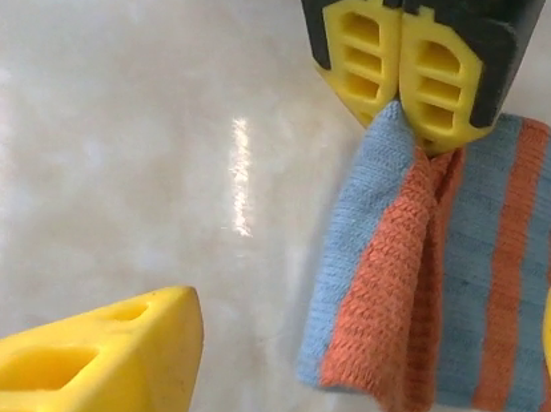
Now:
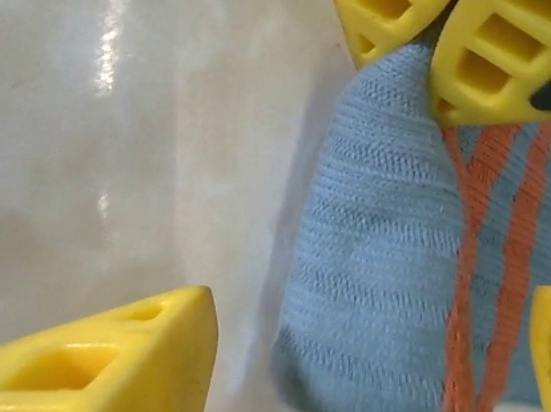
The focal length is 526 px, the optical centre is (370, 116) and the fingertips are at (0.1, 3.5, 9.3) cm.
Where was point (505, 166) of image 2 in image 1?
[534, 208]
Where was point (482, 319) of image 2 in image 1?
[527, 341]
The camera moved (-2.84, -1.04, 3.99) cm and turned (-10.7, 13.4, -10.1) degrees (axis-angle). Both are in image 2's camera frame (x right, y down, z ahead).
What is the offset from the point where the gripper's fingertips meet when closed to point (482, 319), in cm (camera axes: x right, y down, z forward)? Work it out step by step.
Same point in image 1: (527, 341)
Lens distortion: small
Without the rotation = (527, 341) rotated by (10.7, -13.4, 10.1) degrees = (365, 238)
Parallax in x = 365 - 482 = -117 px
Pixels from centre = 365 - 370 = -5 px
Depth = (focal length * move right - pixels from centre * move ahead) / parallax = (526 * (-2.84) - (-5) * 3.99) / (-117) = (-1493.84 - (-19.95)) / (-117) = -1473.89 / (-117) = 12.6 cm
Right of the camera = (x - centre x) * depth / focal length = (482 - 370) * 12.6 / 526 = 2.7 cm
Down from the camera = (y - centre y) * depth / focal length = (319 - 116) * 12.6 / 526 = 4.9 cm
From the fingertips = (right, down, depth) - fingertips = (2.7, 4.9, 12.6) - (0.1, 3.5, 9.3) = (2.6, 1.4, 3.3) cm
Between the fingers? no
